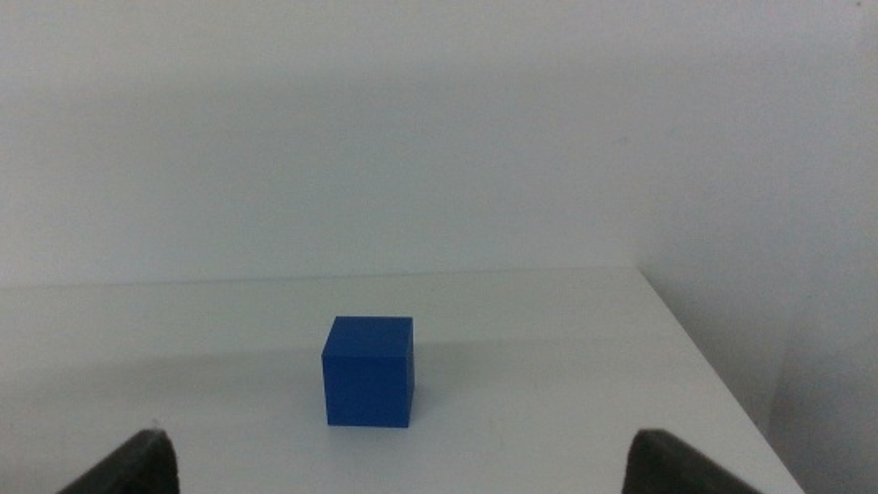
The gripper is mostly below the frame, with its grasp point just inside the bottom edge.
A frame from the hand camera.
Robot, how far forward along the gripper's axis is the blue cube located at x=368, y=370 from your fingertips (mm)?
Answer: In the pointing direction, the distance still to close between the jaws and the blue cube located at x=368, y=370 is 283 mm.
